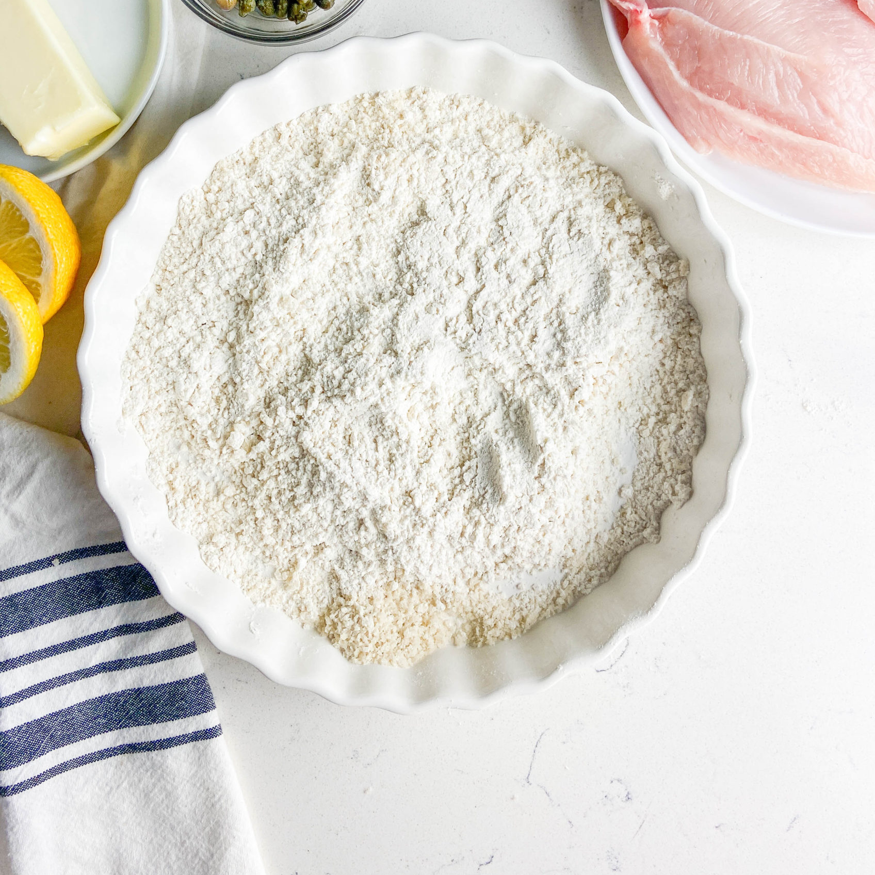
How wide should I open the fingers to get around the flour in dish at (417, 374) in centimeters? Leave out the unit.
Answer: 21.3
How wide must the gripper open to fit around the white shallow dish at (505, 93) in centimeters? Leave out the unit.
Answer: 24.6
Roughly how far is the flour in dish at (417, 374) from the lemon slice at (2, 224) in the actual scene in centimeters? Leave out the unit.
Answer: 16.2
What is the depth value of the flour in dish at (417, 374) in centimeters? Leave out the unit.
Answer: 37.5
